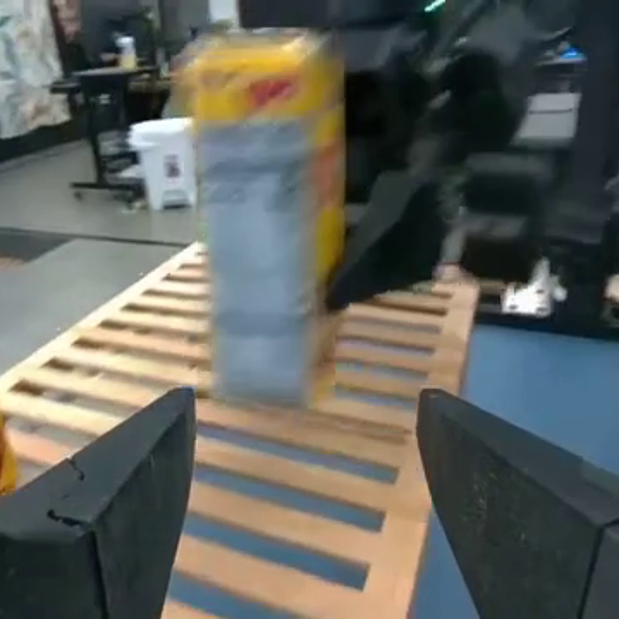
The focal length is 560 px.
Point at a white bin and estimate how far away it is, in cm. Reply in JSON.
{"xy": [159, 140], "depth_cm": 381.4}
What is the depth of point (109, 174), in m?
4.58
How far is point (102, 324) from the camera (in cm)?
39.0
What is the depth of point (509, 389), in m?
0.57
